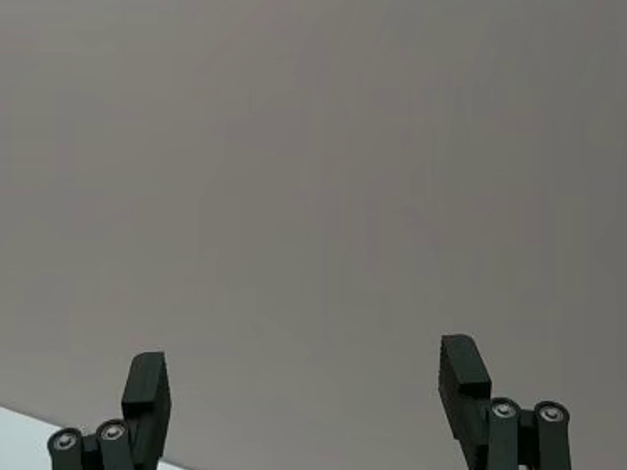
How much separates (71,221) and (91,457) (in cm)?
40.6

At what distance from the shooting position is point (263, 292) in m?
0.450

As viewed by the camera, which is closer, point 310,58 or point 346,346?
point 310,58

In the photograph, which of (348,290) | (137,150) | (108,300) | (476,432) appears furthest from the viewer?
(108,300)

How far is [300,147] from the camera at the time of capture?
403 millimetres

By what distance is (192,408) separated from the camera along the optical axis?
1.689ft

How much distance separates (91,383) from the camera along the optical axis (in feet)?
1.846

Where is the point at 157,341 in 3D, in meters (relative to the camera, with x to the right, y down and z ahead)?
(-0.119, 0.080, 0.512)

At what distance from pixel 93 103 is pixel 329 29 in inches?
7.80

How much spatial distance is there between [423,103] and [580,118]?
80 millimetres

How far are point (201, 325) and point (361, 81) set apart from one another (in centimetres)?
21.9

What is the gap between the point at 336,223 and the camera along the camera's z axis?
1.337ft

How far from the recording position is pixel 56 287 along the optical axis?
1.803ft

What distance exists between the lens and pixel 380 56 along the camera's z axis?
0.363 meters

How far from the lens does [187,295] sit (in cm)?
48.4

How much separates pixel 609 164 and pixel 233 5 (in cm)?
23.1

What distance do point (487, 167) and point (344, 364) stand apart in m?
0.161

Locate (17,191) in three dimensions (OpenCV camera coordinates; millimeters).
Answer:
(-245, -36, 538)

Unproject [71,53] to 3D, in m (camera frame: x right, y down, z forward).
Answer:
(-0.177, -0.133, 0.468)

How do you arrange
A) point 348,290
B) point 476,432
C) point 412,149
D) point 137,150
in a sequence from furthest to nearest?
point 137,150 → point 348,290 → point 412,149 → point 476,432

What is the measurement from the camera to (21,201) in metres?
0.539

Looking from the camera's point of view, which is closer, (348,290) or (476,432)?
(476,432)
